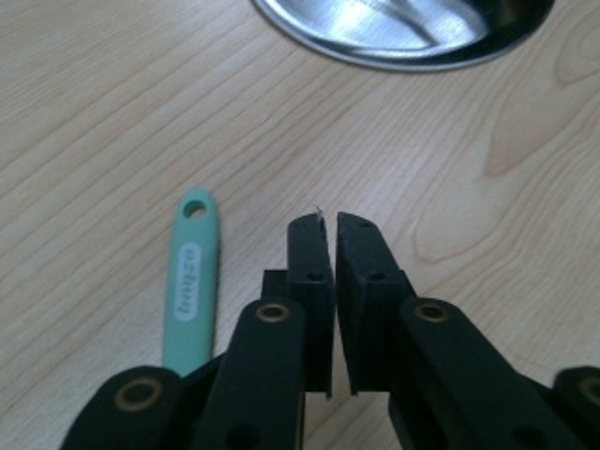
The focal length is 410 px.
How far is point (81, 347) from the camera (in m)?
0.122
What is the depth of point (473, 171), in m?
0.145
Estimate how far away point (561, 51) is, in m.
0.168
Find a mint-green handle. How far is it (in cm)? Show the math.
Location: (194, 282)
Edges: (166, 280), (217, 285)
Apparent span = sqrt((217 - 166)**2 + (285 - 280)**2) = 51 px
Real span ~ 1.6 cm
Depth = focal length * real span / apparent span = 410 * 1.6 / 51 = 12.9 cm
